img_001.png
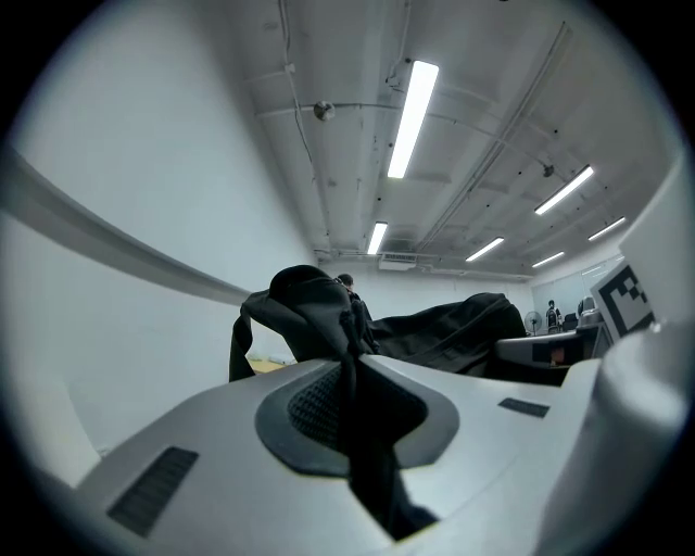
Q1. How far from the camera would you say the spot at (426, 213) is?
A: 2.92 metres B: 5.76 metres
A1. A

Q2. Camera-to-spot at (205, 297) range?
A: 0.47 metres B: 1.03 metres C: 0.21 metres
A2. B

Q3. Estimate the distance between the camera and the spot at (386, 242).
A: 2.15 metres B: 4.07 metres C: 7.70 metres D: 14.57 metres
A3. B

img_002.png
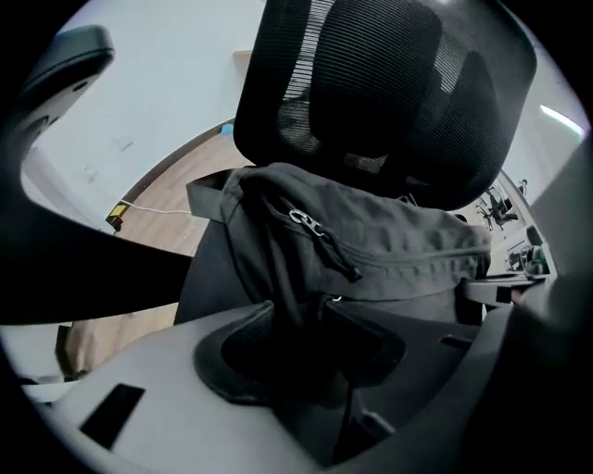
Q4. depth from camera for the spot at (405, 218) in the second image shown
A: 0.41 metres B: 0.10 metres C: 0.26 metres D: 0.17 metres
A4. D

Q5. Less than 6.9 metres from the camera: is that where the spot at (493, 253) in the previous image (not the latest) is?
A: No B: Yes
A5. B

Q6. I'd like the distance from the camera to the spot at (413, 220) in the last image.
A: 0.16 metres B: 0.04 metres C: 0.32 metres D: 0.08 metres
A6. A

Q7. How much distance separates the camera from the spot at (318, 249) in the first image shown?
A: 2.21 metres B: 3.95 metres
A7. B

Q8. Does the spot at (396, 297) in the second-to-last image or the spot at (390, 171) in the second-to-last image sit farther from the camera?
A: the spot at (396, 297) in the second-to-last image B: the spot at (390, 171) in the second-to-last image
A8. A

